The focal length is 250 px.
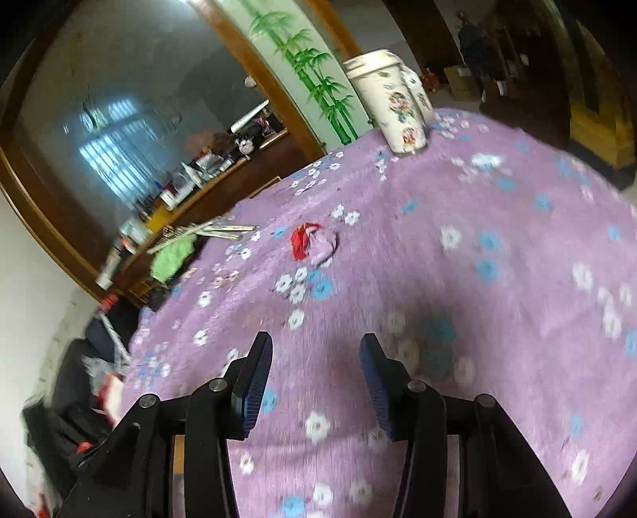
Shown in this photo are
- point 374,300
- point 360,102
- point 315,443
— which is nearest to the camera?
point 315,443

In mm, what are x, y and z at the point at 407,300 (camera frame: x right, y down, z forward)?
(82, 22, 201)

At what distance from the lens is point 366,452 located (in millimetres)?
137

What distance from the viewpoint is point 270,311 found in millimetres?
286

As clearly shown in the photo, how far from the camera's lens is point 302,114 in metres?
0.636

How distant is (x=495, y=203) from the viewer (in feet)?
0.652

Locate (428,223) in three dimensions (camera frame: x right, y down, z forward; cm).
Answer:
(12.3, -5.5, 23.9)

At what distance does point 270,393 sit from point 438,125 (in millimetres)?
506

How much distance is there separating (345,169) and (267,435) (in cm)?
43.8

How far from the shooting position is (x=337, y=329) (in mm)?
224

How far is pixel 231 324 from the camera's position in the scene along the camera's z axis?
30.8cm

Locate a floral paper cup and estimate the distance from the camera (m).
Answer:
(392,104), 0.289 m

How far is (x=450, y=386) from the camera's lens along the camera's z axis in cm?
13.8

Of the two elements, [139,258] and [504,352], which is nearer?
[504,352]

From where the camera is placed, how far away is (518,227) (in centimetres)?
16.8

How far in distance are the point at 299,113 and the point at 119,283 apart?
1.138m

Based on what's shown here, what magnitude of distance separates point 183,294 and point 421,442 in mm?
504

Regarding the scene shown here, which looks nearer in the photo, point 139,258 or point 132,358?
point 132,358
